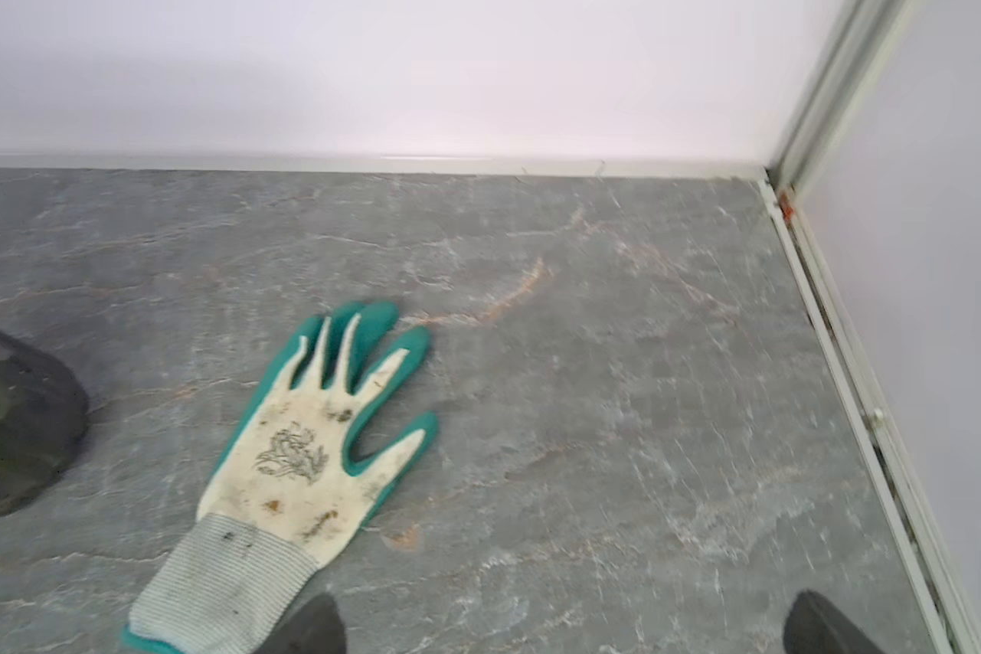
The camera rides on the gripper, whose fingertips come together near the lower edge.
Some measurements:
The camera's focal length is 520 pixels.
### Distance from the jaw tips to the glove along the approach axis? Measure in mm. Digits only.
167

### Say whether the arm needs to shift left or right to align with the glove.
left

